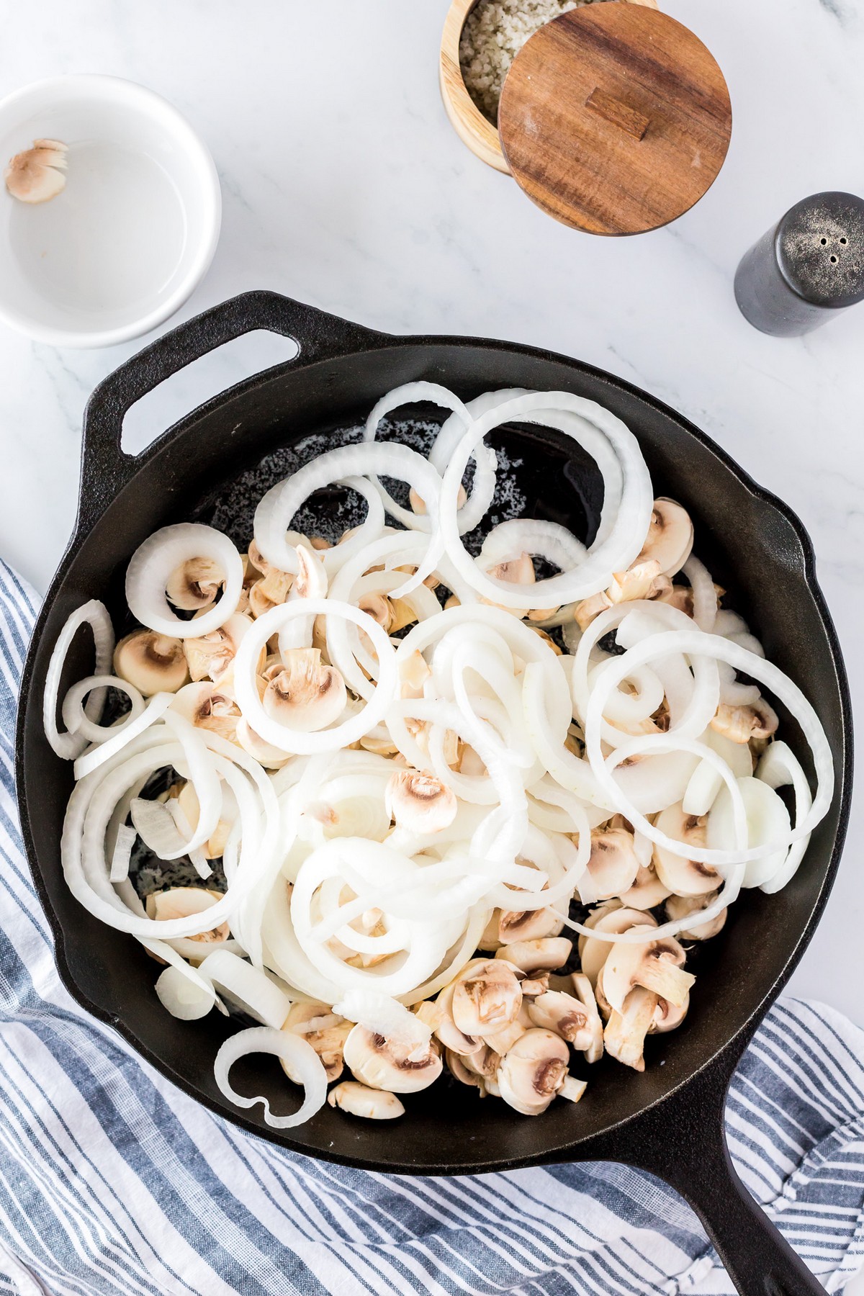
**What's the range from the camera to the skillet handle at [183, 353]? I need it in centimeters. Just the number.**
50.7

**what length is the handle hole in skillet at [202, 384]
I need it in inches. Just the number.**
3.2

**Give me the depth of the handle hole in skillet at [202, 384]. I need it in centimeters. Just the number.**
58.2

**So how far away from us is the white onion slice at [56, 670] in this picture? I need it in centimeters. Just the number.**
51.6

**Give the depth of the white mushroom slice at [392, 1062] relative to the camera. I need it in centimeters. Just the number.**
52.9

